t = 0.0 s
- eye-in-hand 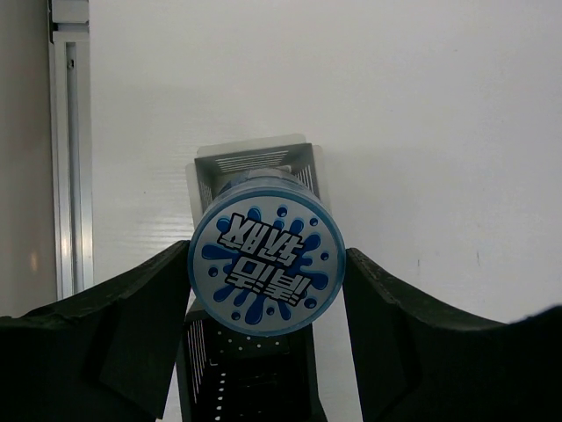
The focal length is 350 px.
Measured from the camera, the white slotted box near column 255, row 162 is 9 inches away.
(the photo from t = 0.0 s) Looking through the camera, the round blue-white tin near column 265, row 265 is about 5 inches away.
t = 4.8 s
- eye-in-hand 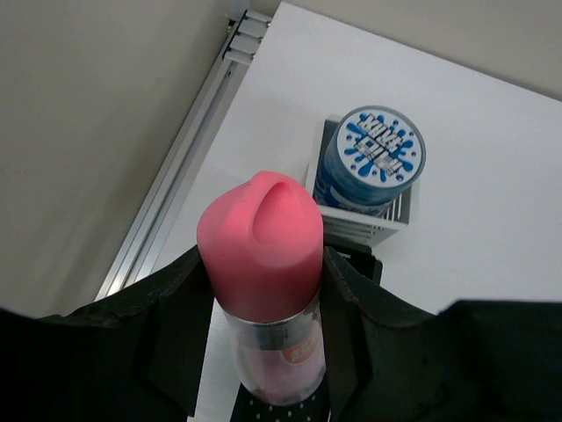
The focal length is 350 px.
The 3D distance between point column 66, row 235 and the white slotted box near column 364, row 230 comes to 9 inches.
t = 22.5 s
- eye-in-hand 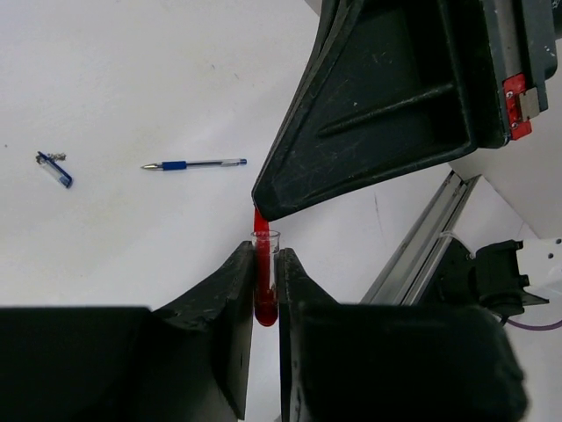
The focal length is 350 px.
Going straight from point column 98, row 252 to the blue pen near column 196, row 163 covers 6 inches.
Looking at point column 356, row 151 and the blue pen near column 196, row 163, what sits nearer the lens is point column 356, row 151.
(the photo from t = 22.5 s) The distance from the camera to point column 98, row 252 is 14 inches.
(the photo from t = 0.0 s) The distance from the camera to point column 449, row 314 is 3 inches.
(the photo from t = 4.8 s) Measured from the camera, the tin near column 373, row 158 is 9 inches away.
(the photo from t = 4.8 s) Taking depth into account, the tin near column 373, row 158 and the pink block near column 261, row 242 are 5 inches apart.
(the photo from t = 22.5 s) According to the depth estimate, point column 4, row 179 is 14 inches from the camera.
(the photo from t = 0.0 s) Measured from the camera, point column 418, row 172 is 13 inches away.
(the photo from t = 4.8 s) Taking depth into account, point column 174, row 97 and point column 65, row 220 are 7 inches apart.
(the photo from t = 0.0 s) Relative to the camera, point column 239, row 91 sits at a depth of 13 inches.
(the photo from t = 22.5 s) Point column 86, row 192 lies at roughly 15 inches from the camera.
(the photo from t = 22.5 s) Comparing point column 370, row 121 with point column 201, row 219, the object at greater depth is point column 201, row 219.
